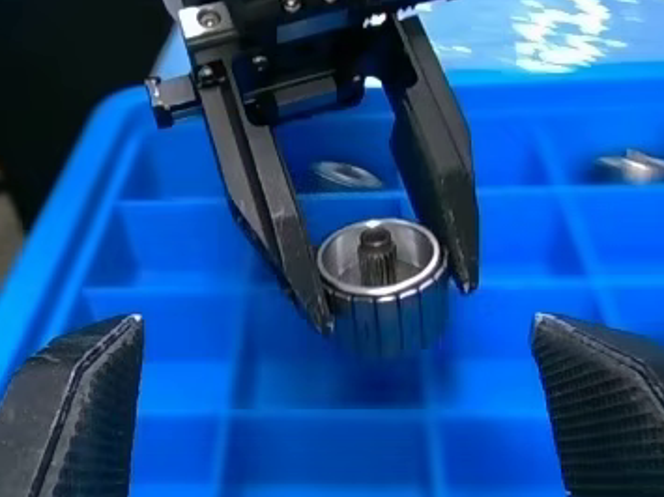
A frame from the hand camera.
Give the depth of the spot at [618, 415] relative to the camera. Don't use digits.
eight centimetres
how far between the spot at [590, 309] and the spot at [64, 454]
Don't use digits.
nineteen centimetres
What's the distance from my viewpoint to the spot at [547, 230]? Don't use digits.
twenty-seven centimetres
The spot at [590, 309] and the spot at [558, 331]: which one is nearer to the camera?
the spot at [558, 331]
